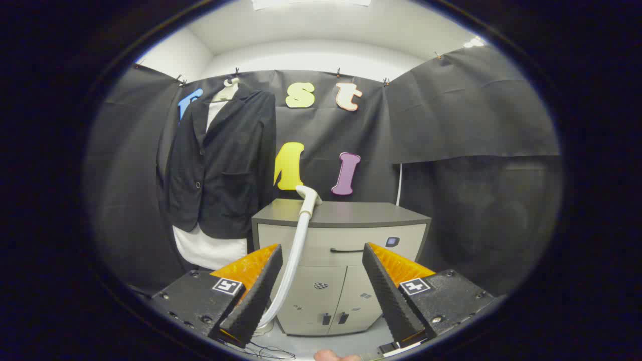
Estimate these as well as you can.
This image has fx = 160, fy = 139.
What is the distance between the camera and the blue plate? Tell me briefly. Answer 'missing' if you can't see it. missing
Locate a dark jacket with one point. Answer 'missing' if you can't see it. (220, 160)
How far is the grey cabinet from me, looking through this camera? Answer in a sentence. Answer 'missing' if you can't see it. The distance between the lens and the grey cabinet is 48.4cm.
